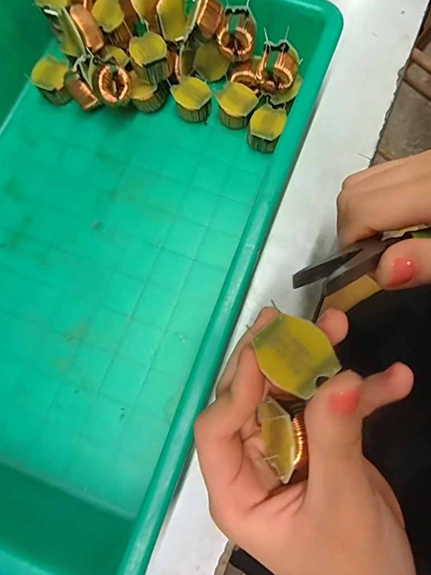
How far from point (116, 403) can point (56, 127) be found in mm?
222

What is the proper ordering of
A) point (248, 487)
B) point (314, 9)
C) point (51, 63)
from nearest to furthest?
point (248, 487) < point (314, 9) < point (51, 63)

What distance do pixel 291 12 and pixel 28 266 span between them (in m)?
0.257

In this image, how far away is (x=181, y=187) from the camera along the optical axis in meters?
0.254

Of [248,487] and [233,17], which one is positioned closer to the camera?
[248,487]

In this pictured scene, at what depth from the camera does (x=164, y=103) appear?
265 mm

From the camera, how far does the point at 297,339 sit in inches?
4.80

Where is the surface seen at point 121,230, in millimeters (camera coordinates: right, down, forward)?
(-71, -43, 246)

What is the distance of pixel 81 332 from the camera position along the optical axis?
23.0 cm

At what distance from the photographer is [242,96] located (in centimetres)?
24.8

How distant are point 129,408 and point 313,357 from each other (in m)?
0.147

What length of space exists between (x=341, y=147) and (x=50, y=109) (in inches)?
9.48

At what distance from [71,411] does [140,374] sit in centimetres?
5.1

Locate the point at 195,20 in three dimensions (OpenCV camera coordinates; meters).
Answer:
(-0.014, -0.184, 0.224)

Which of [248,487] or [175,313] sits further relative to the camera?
[175,313]

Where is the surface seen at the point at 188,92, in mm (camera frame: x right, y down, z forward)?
(-21, -151, 252)

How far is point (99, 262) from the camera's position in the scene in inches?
9.51

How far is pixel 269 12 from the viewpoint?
228 mm

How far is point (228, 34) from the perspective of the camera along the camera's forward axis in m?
0.227

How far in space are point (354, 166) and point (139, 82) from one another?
0.587 ft

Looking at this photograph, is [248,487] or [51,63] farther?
[51,63]

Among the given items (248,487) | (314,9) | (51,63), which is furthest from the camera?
(51,63)

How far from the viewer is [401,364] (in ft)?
0.398
